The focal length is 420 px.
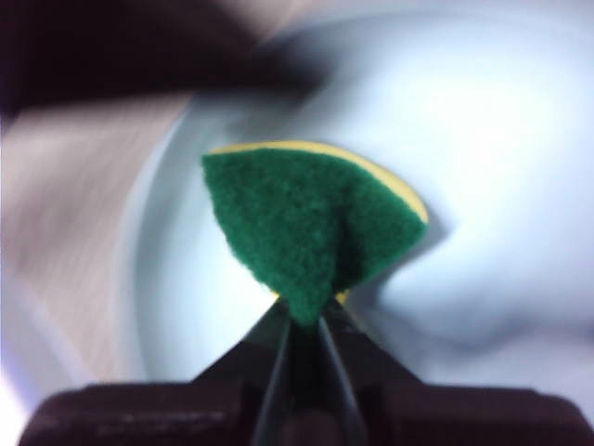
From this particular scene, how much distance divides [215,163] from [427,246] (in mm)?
118

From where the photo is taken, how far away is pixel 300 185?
0.455 feet

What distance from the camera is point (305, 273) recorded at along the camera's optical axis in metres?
0.120

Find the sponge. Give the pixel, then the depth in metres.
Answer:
(311, 224), 0.128 metres

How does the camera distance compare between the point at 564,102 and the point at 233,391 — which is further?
the point at 564,102

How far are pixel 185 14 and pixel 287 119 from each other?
83 mm

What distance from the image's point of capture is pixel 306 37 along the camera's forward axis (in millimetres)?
188

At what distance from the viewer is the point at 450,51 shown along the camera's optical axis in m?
0.190

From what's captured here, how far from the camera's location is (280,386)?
0.093 meters

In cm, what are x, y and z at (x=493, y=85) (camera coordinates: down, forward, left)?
(-6.2, 19.1, -8.6)

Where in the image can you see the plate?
[492,139]

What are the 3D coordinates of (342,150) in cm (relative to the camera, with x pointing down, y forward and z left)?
(-3.6, 21.2, -2.0)

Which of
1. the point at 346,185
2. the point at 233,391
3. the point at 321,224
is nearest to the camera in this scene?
the point at 233,391

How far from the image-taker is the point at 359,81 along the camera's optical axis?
205 mm

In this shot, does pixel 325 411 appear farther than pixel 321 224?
No

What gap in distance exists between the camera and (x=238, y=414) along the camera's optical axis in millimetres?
54

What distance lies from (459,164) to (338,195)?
85 mm

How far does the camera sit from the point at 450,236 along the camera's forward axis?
0.206 m

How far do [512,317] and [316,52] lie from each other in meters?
0.155
